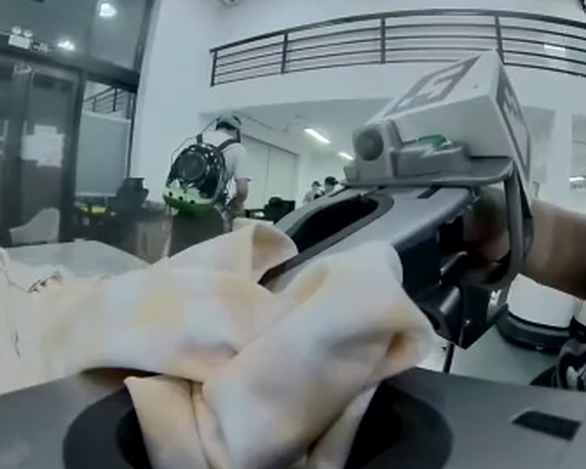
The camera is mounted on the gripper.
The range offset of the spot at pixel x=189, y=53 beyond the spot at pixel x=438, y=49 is 3.3 feet.
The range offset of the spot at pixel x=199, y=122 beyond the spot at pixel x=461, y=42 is 5.8 feet.
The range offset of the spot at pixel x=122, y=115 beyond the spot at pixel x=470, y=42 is 2.6 feet.
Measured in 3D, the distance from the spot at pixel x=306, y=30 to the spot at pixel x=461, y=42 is 7.2 feet.
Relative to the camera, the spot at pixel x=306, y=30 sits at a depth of 11.1 feet.
